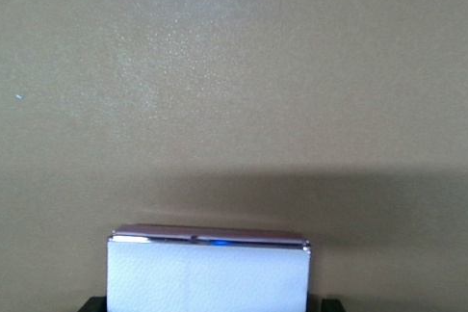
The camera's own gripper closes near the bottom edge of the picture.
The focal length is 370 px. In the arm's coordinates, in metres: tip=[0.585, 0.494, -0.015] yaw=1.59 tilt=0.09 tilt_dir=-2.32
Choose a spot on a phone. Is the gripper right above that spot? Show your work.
Phone: at (206, 302)
Spot straight below the gripper: (219, 309)
Error right in the image ~ -0.002 m
Error up in the image ~ 0.015 m
Image right, in the arm's axes = (cos(yaw), sin(yaw)) = (cos(1.59), sin(1.59)) = (-0.019, 1.000)
Image up, in the arm's axes = (-sin(yaw), cos(yaw)) = (-1.000, -0.019)
Move = error right * image right + error up * image up = -0.002 * (-0.019, 1.000) + 0.015 * (-1.000, -0.019) = (-0.015, -0.002) m
New position = tip + move = (0.585, 0.494) + (-0.015, -0.002) = (0.570, 0.492) m
Length of the move = sqrt((-0.015)**2 + (-0.002)**2) = 0.015 m
Lined up (within 0.02 m)? 0.015 < 0.02, so yes
